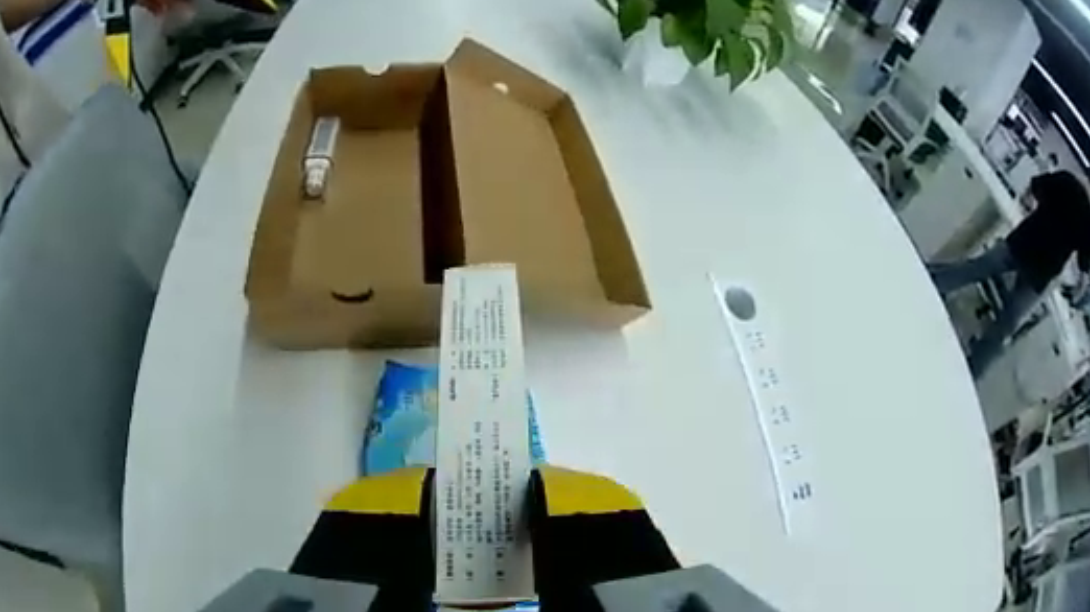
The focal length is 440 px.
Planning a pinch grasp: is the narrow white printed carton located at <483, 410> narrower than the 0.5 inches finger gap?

no

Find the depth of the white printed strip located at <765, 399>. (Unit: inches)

13.9 inches

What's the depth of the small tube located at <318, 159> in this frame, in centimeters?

42.2 centimeters

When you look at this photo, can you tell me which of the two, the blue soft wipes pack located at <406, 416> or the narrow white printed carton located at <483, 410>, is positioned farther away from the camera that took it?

the blue soft wipes pack

